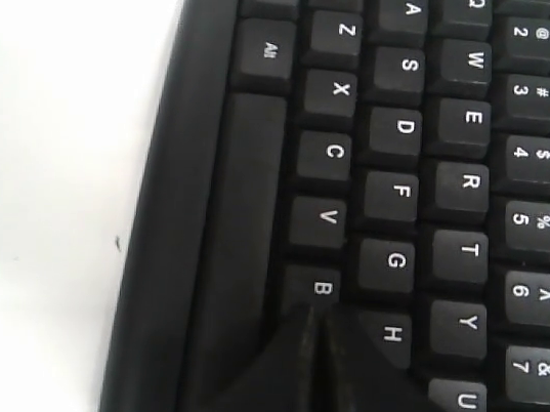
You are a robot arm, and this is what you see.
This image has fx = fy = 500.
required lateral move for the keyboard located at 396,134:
right
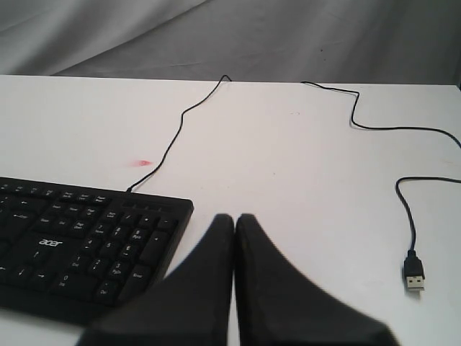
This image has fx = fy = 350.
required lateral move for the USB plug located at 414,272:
right
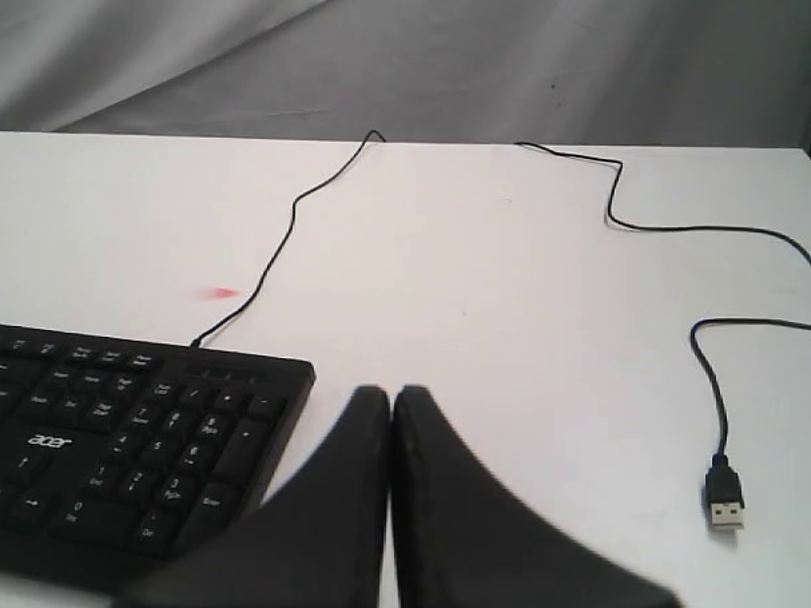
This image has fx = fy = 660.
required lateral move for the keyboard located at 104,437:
left
